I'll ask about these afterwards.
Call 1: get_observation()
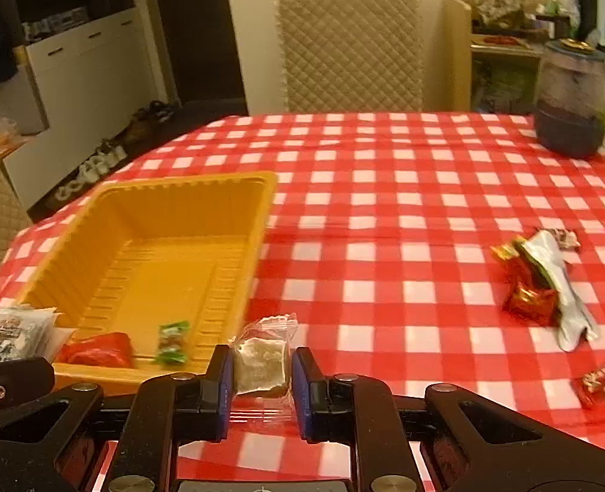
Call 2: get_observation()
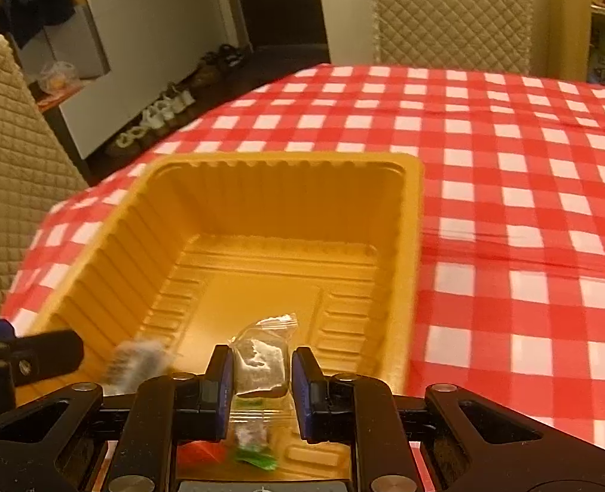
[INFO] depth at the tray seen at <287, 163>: 32.5 centimeters
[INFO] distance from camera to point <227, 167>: 33.9 centimeters
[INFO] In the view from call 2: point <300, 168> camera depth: 32.5 centimeters
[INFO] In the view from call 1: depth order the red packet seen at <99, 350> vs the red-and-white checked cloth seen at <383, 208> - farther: the red-and-white checked cloth
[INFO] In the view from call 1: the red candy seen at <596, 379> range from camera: 27.4 centimeters
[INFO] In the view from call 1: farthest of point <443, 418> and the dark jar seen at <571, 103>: the dark jar seen at <571, 103>
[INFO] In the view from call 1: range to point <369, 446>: 6.9 centimeters
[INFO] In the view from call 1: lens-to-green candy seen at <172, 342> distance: 35.1 centimeters
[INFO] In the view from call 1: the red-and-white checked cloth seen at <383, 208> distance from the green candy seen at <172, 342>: 28.8 centimeters
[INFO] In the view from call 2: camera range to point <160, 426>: 7.1 centimeters
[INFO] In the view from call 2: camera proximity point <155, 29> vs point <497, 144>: point <497, 144>
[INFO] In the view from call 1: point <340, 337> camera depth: 36.3 centimeters
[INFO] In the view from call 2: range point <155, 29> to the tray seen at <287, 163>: 247.7 centimeters
